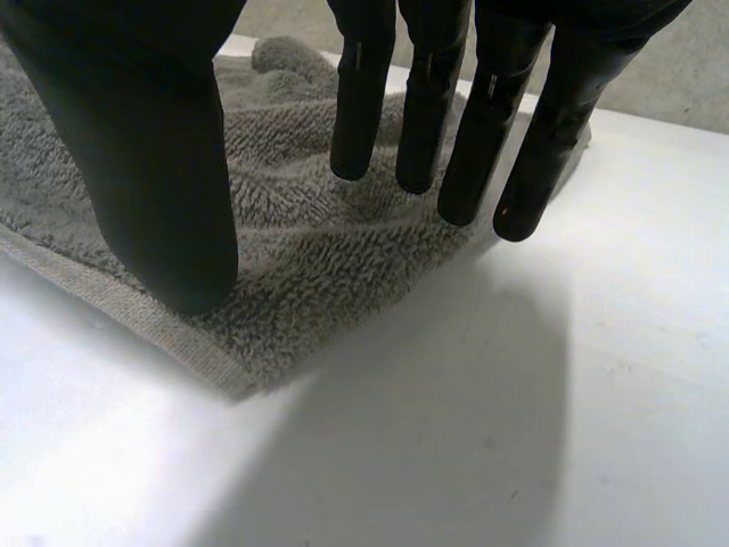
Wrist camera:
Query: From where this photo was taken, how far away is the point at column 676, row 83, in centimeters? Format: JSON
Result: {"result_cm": 54.0}
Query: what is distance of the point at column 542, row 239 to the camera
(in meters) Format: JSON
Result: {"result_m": 0.345}
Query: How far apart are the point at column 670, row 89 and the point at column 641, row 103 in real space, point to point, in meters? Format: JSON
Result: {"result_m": 0.031}
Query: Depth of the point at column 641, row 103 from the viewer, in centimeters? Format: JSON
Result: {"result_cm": 56.2}
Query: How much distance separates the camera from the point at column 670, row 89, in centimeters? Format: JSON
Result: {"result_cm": 54.4}
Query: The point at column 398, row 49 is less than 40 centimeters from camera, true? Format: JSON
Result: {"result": false}
